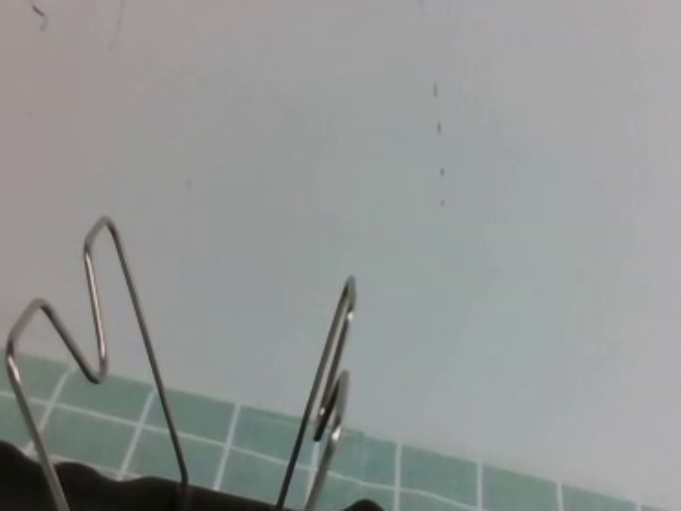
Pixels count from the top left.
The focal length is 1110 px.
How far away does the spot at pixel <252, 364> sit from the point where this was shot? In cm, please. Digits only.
63.0
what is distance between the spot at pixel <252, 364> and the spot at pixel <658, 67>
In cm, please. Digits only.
26.9
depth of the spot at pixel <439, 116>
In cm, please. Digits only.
55.4
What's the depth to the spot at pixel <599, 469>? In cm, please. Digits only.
64.3
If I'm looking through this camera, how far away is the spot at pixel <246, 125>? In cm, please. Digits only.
56.5
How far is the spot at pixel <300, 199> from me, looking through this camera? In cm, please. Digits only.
58.2
